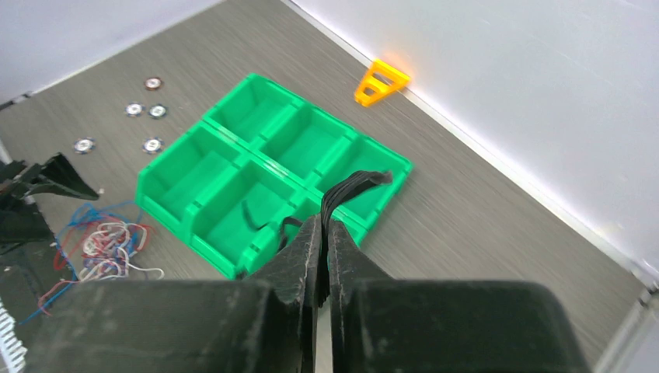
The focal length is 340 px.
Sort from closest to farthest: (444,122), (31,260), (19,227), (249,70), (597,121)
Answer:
(19,227) → (597,121) → (31,260) → (444,122) → (249,70)

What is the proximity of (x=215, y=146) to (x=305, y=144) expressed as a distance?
0.571ft

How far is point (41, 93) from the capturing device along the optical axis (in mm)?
732

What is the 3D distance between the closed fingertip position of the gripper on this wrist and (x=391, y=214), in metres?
0.48

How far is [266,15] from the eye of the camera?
0.86 metres

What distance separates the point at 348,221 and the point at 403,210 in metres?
0.14

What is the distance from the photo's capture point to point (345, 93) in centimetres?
74.8

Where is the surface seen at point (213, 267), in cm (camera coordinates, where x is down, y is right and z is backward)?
(13.6, -20.0, -56.7)

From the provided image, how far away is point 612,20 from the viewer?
41.9 centimetres

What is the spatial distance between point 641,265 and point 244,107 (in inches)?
30.88

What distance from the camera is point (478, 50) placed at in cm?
57.9

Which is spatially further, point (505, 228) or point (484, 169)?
point (484, 169)

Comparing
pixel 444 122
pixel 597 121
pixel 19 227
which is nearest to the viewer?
pixel 19 227

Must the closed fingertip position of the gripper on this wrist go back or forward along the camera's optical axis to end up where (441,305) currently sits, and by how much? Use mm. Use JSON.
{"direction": "back", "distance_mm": 117}

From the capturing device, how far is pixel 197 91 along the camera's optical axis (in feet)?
2.44

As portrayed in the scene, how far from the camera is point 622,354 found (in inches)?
20.41

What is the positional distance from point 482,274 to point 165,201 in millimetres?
579

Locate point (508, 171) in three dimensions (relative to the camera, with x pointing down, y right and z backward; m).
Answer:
(-0.032, 0.352, -0.663)

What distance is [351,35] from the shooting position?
806 mm

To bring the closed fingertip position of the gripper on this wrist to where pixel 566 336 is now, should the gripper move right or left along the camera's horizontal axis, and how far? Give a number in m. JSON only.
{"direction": "right", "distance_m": 0.025}

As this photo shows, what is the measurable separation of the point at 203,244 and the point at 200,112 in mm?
320

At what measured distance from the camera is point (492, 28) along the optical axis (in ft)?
1.77

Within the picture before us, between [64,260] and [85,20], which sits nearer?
[64,260]

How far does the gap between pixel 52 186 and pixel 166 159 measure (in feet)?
0.60

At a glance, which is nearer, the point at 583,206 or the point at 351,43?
the point at 583,206

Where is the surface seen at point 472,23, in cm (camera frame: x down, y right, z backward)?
(-27.6, 23.7, -56.1)

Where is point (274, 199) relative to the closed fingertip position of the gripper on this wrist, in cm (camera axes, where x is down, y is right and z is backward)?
(0.5, -10.2, -47.4)
